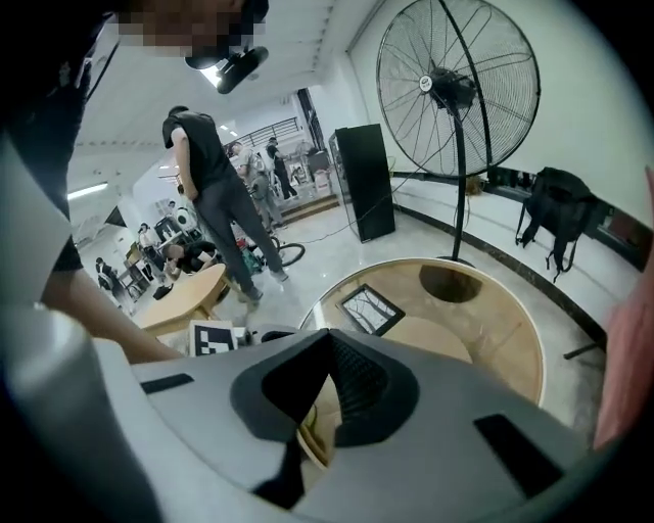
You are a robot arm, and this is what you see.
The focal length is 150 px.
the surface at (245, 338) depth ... 19.4 cm.
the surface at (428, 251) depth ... 125.6 cm.
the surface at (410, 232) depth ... 158.7 cm.
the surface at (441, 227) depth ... 142.0 cm.
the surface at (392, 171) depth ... 215.4 cm.
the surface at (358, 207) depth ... 144.8 cm.
